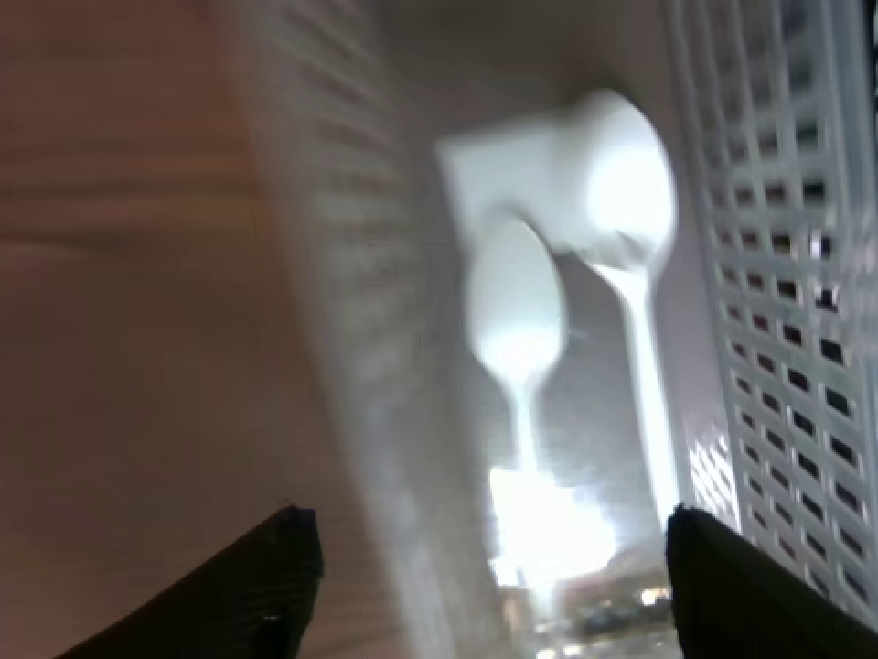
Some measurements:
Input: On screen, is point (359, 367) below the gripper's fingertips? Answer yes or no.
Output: No
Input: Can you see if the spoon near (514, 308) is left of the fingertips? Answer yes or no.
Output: No
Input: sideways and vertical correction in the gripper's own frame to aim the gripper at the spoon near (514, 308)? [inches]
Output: Right 0.5 in; down 0.9 in
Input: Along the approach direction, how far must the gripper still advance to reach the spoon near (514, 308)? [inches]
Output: 5.6 in
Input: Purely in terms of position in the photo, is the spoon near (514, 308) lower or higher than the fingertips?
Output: Higher
